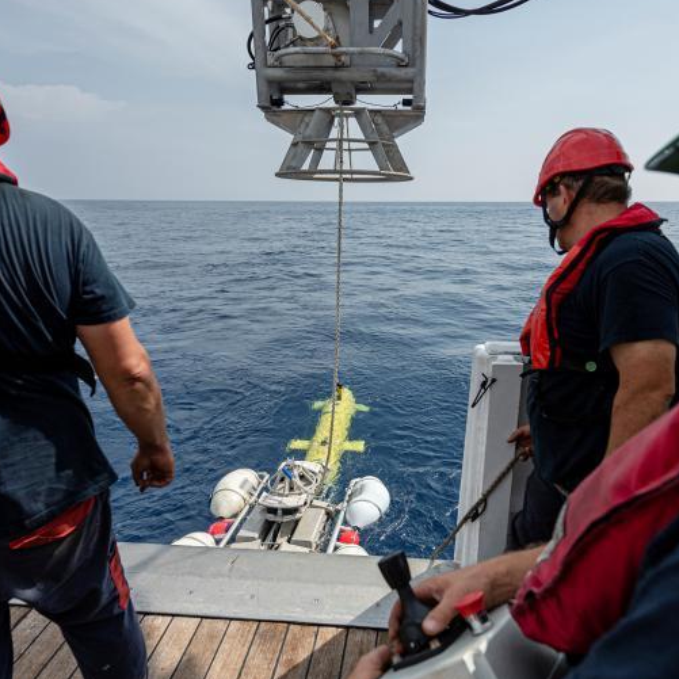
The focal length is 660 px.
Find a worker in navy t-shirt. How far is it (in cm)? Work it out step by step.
Pixel: (598, 324)
Opposite edges: (545, 540), (614, 137)
Span in the image = sqrt((614 - 545)**2 + (540 - 137)**2) = 409 px
True span ~ 99.2 cm
Depth = focal length * true span / span in the image = 660 * 99.2 / 409 = 160.1 cm
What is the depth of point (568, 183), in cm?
169.6
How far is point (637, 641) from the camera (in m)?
0.549
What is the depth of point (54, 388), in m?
1.194
